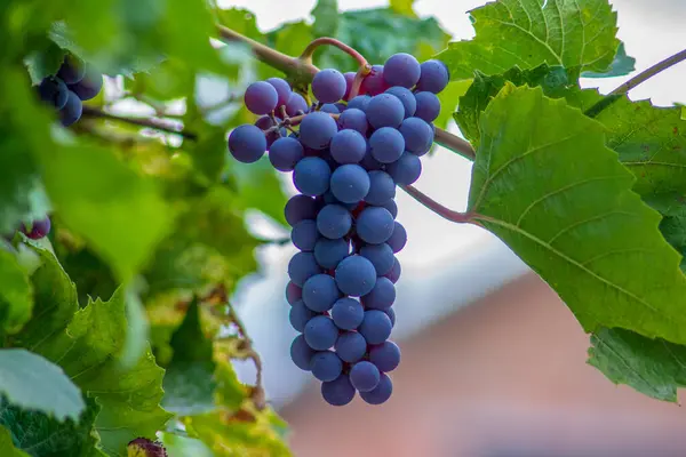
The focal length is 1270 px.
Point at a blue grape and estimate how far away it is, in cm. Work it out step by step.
Pixel: (356, 275)
Edge pixels: (344, 258), (367, 293)
Apparent span = √((367 - 344)² + (293 - 258)²) = 42 px
True span ≈ 1.8 cm
Distance = focal length × true span / apparent span = 1270 × 1.8 / 42 = 54.4 cm
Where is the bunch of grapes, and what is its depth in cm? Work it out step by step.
Pixel: (345, 208)
Edge pixels: (342, 403), (349, 74)
Apparent span = √((349 - 342)² + (403 - 74)²) = 329 px
True span ≈ 14.6 cm
Distance = focal length × true span / apparent span = 1270 × 14.6 / 329 = 56.4 cm
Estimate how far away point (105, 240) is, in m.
0.354
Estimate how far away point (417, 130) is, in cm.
56.2
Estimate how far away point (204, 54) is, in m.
0.366
